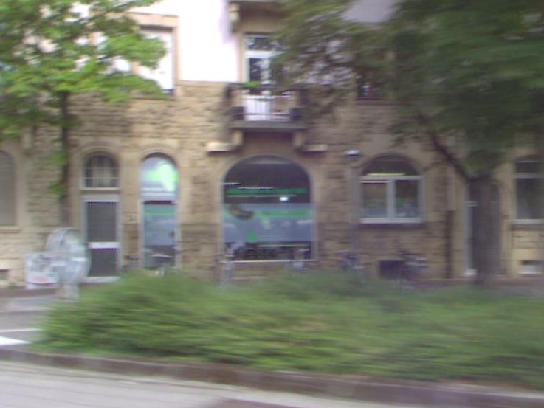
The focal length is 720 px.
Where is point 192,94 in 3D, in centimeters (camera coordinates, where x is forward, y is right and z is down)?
(2187, -227, -309)

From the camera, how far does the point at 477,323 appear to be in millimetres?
6443

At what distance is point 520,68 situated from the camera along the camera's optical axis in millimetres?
6584

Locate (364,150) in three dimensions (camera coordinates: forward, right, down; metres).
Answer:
(22.09, 2.84, -1.57)

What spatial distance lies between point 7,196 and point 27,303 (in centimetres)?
513

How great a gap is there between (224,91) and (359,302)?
48.9 feet

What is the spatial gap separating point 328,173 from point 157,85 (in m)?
6.56

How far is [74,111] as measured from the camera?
21.2m

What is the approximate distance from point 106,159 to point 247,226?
174 inches

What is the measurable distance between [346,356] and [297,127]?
15.0 meters

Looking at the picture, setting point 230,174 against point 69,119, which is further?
point 230,174

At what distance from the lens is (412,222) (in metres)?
22.2

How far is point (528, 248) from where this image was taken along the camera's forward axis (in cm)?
2161

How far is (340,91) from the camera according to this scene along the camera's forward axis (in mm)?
19077

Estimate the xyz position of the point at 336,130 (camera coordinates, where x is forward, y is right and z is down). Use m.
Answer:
(22.15, 2.02, -2.16)

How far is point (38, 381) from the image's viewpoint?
7.91 metres

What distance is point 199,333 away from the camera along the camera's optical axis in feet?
24.7

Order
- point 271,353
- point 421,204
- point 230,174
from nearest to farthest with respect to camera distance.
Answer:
point 271,353 < point 421,204 < point 230,174

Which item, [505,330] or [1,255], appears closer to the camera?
[505,330]

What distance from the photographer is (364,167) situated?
2221 cm

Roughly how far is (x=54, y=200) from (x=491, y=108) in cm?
1529

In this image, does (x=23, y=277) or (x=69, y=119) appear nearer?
(x=69, y=119)

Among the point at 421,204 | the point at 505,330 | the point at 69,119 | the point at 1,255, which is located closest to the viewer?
the point at 505,330
